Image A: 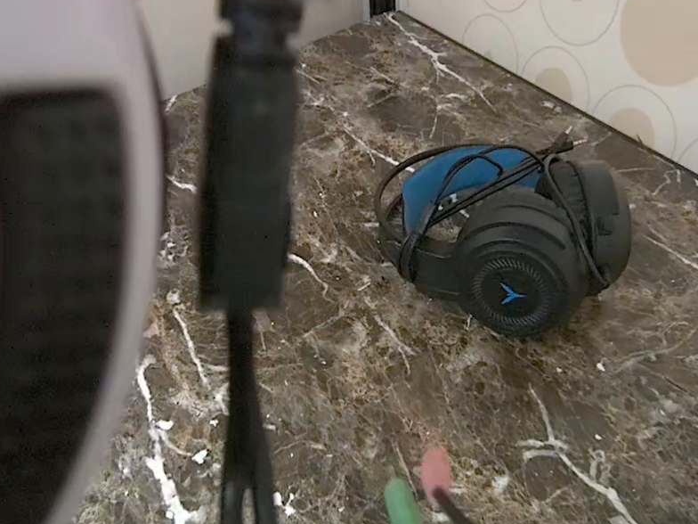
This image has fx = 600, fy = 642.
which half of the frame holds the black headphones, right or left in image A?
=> right
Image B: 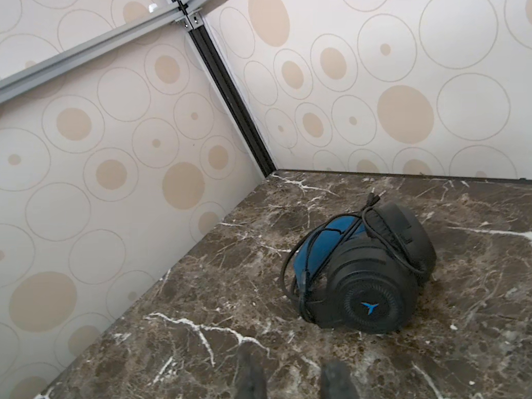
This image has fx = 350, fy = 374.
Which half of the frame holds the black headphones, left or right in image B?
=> right
